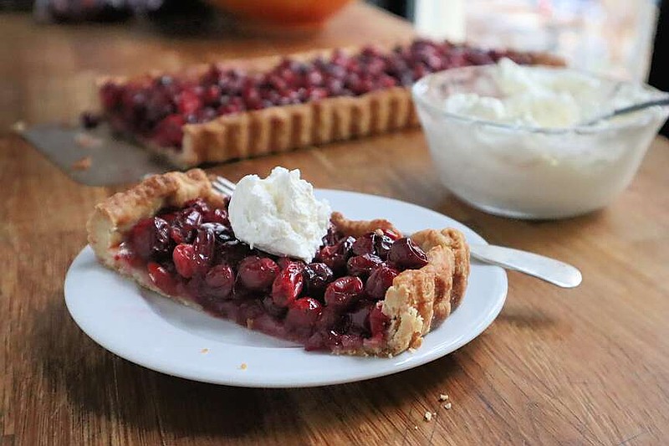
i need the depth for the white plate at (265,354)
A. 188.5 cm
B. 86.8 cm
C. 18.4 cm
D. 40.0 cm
D
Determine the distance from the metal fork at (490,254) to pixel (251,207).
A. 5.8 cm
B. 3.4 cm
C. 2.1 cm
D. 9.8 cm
D
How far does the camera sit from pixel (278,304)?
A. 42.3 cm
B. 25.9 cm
A
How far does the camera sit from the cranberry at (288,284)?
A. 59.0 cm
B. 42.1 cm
B
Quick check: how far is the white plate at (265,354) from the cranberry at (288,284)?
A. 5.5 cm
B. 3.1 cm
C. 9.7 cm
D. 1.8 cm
B
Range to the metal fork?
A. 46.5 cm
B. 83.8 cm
A
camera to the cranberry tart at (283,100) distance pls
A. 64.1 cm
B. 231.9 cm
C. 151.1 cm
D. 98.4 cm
A
